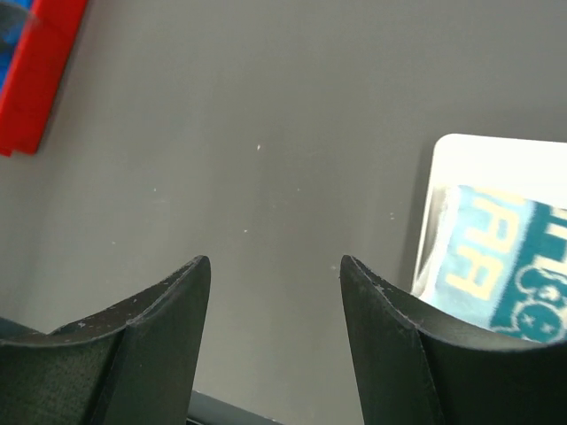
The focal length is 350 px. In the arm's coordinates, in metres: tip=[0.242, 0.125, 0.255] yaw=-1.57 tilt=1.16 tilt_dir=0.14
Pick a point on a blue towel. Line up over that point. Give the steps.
Blue towel: at (499, 260)
Going straight down, the gripper lands at: (344, 291)
Error right in the picture ~ 0.136 m
Error up in the picture ~ 0.019 m
Picture right, in the arm's axes = (cos(yaw), sin(yaw)) = (cos(-1.57), sin(-1.57)) = (0.001, -1.000)
Picture up, in the arm's axes = (-sin(yaw), cos(yaw)) = (1.000, 0.001)
Move = error right * picture right + error up * picture up = 0.136 * (0.001, -1.000) + 0.019 * (1.000, 0.001) = (0.019, -0.136) m
Target = tip + move = (0.242, 0.125) + (0.019, -0.136) = (0.261, -0.011) m
Length of the move = sqrt(0.019**2 + (-0.136)**2) = 0.137 m
Lined up before moving (within 0.02 m)? 0.137 >= 0.02, so no
